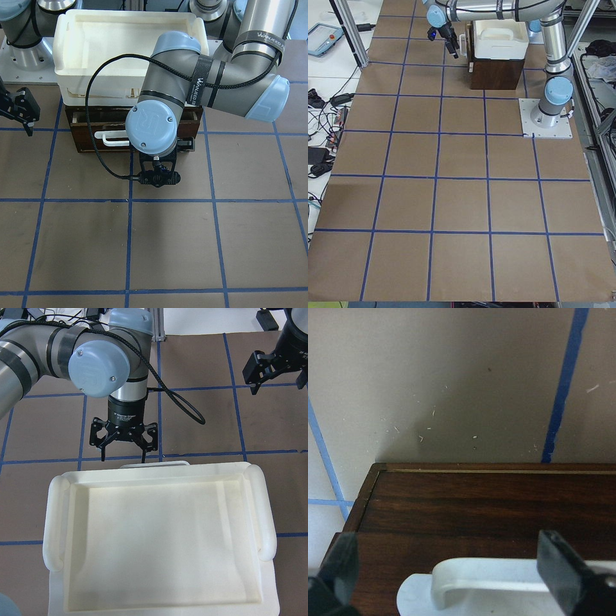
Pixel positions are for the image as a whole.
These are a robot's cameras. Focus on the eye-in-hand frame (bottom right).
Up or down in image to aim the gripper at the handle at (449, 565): down
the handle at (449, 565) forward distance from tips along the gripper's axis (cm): 1.2
